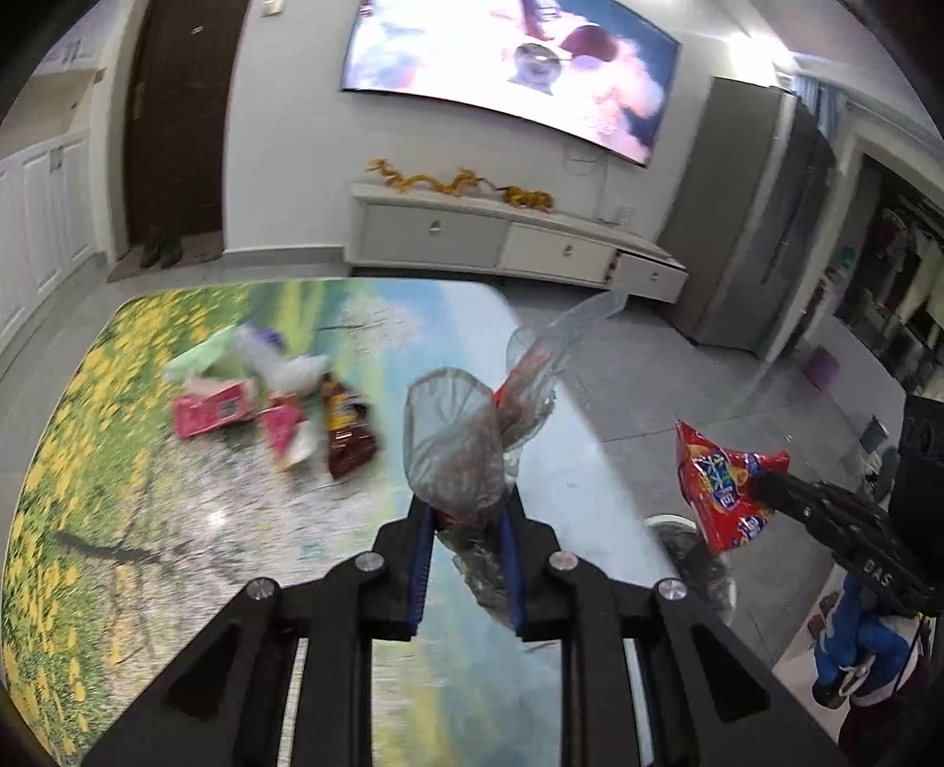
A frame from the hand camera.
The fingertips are 11.3 cm off the table.
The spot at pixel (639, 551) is 0.0 cm above the table.
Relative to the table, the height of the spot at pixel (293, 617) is 13.7 cm.
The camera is 22.3 cm above the table.
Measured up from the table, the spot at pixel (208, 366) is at 3.1 cm.
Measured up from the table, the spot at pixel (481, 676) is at 0.0 cm.
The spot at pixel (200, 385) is 3.0 cm above the table.
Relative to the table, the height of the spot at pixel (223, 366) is 3.0 cm.
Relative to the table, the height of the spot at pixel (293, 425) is 2.8 cm.
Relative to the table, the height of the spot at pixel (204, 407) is 1.9 cm.
